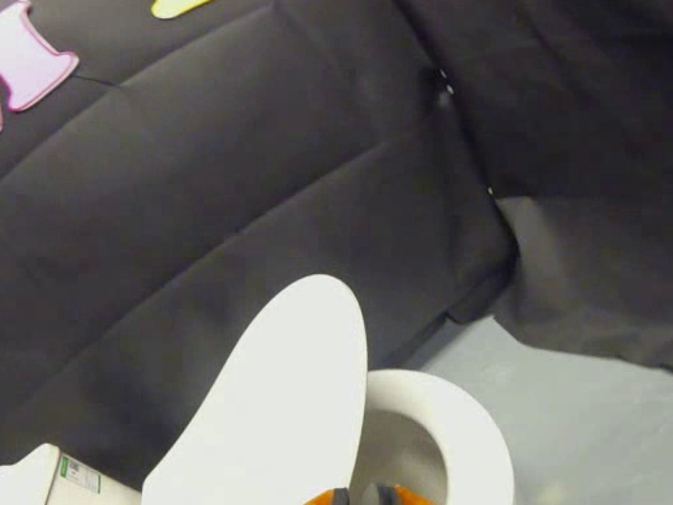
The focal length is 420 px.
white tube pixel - not in the image
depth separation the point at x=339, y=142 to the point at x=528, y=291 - 0.209 meters
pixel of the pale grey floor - x=663, y=453
